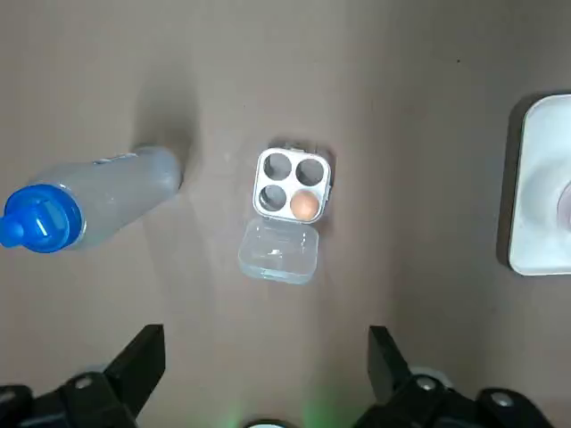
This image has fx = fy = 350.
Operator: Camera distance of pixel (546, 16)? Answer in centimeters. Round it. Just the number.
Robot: 45
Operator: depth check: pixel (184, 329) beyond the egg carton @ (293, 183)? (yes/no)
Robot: yes
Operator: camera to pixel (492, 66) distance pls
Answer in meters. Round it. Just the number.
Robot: 0.47
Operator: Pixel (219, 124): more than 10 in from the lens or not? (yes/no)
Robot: yes
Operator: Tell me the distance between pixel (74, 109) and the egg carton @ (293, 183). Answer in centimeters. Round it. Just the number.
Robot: 35
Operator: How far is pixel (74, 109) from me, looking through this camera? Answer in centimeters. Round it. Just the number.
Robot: 52
